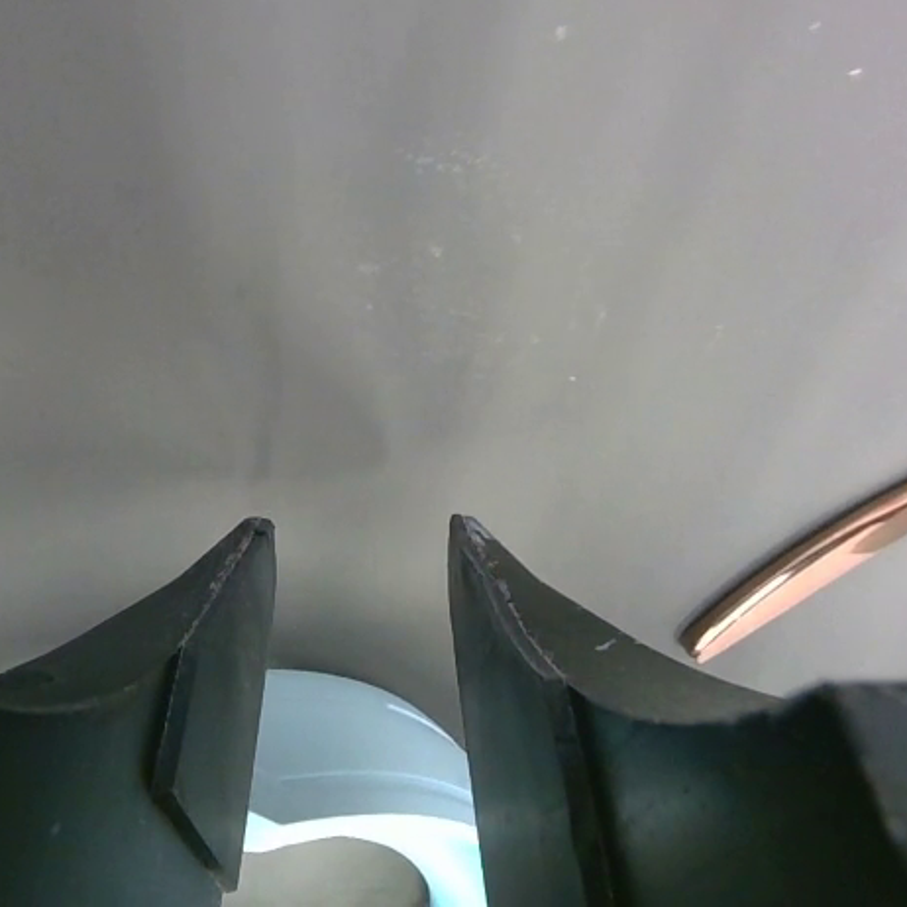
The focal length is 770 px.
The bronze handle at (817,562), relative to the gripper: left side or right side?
Right, that's it.
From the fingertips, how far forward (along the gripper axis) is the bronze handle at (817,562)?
1.2 in more.
